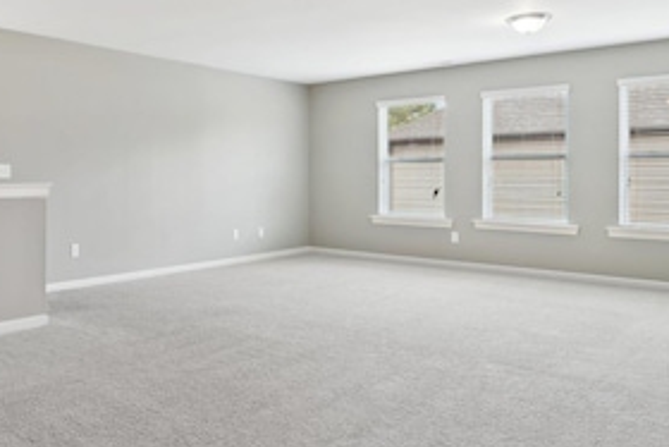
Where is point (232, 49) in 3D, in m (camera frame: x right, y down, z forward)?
(-1.10, -1.84, 6.48)

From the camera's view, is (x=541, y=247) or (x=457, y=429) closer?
(x=457, y=429)

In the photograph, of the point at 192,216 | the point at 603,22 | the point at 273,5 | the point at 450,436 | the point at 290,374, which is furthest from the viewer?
the point at 192,216

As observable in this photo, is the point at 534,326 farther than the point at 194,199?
No

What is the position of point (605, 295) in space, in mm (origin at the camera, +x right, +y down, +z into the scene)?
(2410, 630, 6415)

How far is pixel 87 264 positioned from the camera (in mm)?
6178

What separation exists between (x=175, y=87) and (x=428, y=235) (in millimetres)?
3576

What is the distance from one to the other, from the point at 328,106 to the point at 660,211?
4124 millimetres

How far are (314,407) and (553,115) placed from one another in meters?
5.26

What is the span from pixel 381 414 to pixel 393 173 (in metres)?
5.65

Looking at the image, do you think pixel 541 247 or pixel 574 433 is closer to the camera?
pixel 574 433

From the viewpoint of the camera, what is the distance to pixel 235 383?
3456 millimetres

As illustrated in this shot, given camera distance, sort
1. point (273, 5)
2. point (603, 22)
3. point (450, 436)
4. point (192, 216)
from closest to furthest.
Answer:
point (450, 436)
point (273, 5)
point (603, 22)
point (192, 216)

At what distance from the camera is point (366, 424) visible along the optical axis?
117 inches

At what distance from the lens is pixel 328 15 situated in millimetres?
5232

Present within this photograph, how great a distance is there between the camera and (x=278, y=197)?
341 inches

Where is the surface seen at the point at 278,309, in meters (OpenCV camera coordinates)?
(-0.51, 0.70, 5.34)

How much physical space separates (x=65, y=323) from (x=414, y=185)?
496cm

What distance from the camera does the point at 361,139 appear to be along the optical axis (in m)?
8.62

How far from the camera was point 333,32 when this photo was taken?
5842 mm

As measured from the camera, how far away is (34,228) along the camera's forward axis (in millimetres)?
4402

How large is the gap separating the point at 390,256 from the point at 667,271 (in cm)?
296

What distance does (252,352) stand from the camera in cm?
406
